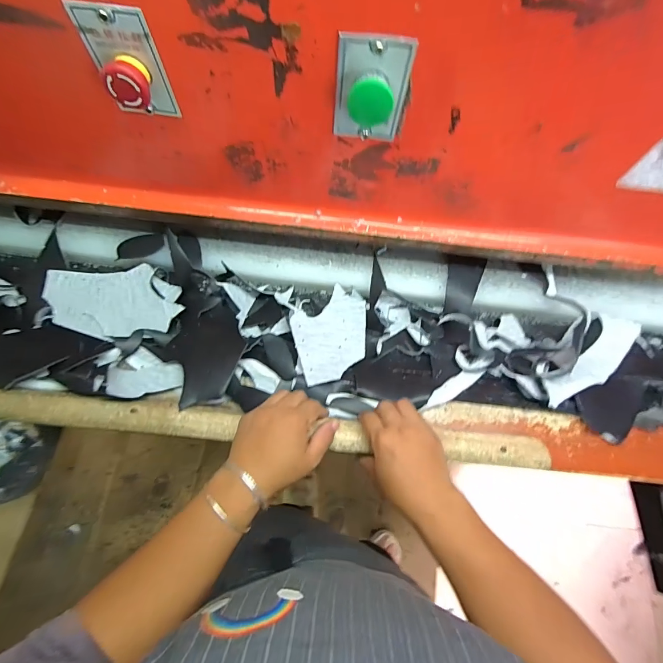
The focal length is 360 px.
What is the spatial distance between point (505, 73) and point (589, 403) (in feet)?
1.345

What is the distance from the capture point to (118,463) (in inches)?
47.64

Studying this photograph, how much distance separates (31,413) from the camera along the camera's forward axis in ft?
1.304

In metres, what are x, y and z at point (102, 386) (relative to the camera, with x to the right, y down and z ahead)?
(-0.255, 0.061, 0.399)

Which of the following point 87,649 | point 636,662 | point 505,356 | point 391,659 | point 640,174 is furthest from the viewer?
point 636,662

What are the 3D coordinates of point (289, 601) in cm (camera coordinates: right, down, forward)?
(-2.7, 17.2, 22.8)

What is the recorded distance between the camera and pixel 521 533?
138.2cm

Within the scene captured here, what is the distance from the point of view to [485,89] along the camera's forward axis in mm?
303

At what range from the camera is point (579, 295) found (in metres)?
0.517

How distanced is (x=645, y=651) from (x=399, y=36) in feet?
6.600

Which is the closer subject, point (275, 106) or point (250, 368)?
point (275, 106)

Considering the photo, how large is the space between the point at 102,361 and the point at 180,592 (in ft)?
0.930

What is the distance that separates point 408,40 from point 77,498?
1.443 meters

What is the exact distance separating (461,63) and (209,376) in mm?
406

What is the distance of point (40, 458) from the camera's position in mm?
1181

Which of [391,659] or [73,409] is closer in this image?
[391,659]

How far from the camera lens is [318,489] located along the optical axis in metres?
1.214

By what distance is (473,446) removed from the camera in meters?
0.424

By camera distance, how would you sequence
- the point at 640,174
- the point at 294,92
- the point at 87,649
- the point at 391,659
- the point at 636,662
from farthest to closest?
the point at 636,662
the point at 640,174
the point at 294,92
the point at 87,649
the point at 391,659

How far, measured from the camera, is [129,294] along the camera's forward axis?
1.629ft

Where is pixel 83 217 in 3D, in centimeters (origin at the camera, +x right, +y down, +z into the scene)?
(-34.5, -15.9, 49.8)

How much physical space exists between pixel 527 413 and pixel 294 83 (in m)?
0.469
